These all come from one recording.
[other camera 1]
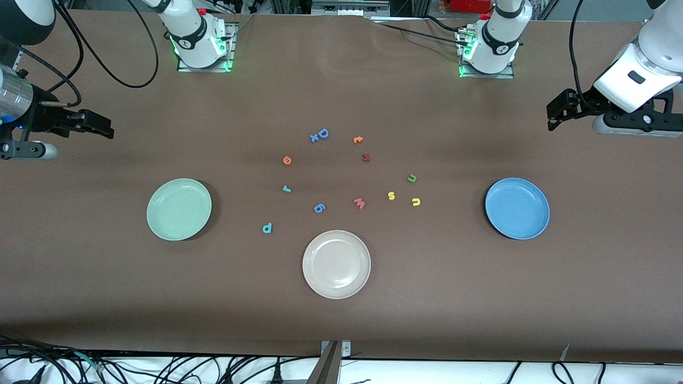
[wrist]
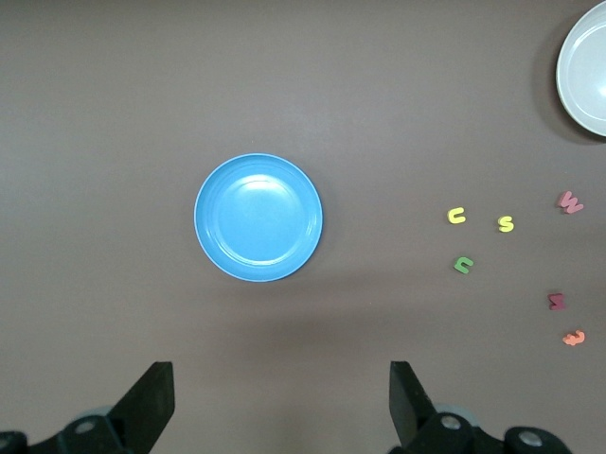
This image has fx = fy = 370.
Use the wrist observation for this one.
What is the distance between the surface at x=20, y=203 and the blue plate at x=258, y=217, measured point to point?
39.4 cm

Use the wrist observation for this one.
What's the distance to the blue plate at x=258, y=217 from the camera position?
58.0 cm

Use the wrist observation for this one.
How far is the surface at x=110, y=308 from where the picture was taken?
61.0 cm

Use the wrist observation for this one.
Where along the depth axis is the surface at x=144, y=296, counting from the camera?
60.5 cm

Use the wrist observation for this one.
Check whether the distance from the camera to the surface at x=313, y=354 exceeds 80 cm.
no

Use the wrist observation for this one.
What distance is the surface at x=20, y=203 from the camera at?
59.6 cm

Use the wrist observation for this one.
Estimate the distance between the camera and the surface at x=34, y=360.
62.4 cm

